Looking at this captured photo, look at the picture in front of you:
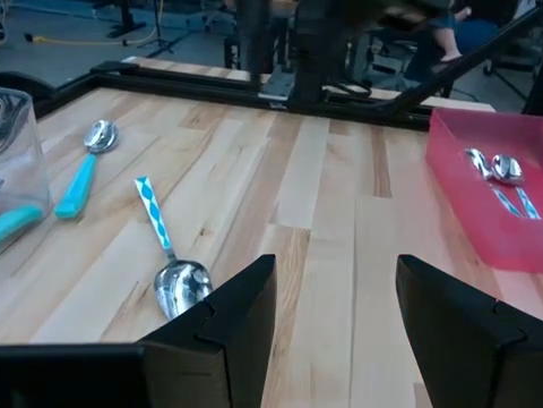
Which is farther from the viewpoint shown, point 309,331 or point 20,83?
point 20,83

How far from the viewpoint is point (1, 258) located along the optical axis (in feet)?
1.05

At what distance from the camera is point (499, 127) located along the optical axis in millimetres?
500

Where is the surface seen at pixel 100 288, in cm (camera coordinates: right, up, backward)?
(-13.4, -6.6, -29.9)

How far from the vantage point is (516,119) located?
0.49 meters

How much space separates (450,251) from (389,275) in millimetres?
79

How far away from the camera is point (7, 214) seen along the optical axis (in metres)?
0.34

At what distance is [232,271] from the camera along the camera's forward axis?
0.32 meters

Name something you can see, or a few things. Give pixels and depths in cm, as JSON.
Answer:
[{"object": "teal-striped handle", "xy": [153, 212], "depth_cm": 36.4}]

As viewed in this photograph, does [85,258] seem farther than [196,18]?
No

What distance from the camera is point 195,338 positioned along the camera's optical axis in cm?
6.1

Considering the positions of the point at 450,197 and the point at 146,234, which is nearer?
the point at 146,234

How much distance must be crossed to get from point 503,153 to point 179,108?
0.50 metres

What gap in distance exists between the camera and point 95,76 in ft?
2.12

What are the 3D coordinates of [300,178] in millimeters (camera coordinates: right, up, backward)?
(36, 31, -447)

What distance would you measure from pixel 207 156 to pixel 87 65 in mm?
3372

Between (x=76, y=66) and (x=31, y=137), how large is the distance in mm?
3423

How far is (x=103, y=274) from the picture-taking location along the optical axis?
31.0cm
